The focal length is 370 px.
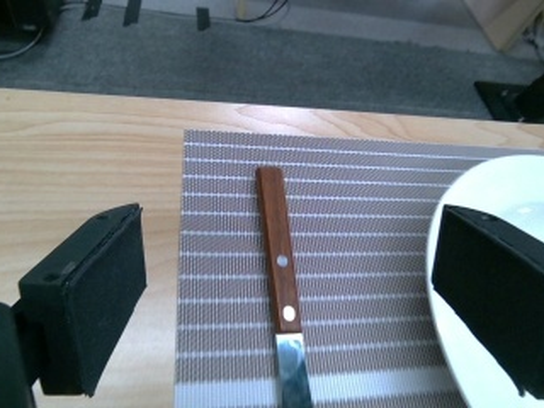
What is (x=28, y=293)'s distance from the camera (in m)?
0.061

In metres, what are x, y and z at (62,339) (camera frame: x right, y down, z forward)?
(-0.037, 0.024, 0.063)

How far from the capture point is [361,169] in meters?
0.254

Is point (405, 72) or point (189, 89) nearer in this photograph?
point (189, 89)

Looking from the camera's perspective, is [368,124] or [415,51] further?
[415,51]

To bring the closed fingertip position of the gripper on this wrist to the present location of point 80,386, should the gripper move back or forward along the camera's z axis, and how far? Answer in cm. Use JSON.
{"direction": "back", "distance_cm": 4.8}

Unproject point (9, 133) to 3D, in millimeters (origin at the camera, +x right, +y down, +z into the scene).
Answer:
(-159, -43, 216)

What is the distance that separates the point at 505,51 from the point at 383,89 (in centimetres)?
75.6

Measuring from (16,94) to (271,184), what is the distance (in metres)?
0.177

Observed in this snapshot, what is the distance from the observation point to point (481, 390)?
159 mm

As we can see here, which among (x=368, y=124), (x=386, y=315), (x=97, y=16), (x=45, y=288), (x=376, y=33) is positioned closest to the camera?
(x=45, y=288)

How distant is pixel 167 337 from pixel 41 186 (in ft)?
0.370

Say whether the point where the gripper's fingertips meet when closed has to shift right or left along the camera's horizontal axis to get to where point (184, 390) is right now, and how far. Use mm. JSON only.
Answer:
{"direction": "left", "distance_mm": 44}

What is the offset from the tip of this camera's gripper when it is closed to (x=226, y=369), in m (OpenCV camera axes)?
(-0.026, 0.070, 0.058)

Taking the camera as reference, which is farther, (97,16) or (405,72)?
(405,72)

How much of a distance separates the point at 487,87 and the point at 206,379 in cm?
166.7

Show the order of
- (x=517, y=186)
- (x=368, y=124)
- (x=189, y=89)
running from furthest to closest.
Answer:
(x=189, y=89)
(x=368, y=124)
(x=517, y=186)

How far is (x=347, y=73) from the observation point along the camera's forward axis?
1.380 m

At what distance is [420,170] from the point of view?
26.4 cm

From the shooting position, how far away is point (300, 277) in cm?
20.4

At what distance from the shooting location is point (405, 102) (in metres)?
1.353

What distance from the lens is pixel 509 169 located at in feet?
0.756

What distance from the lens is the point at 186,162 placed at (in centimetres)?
23.0

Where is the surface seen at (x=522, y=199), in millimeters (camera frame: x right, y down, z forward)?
(153, -3, 231)

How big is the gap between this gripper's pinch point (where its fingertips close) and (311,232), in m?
0.109

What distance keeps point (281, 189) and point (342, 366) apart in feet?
0.333
